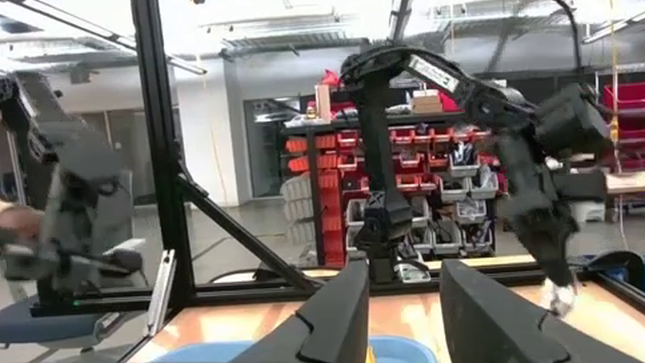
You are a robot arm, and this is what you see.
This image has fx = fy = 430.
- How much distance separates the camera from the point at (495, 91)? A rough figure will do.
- 55 centimeters.
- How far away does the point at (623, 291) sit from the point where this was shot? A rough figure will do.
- 59 centimeters.
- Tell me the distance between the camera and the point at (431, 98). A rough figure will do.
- 220 centimeters.
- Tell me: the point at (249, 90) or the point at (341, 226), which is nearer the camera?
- The point at (341, 226).
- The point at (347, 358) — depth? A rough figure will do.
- 7 centimeters.
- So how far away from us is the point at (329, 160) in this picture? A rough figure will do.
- 273 centimeters.
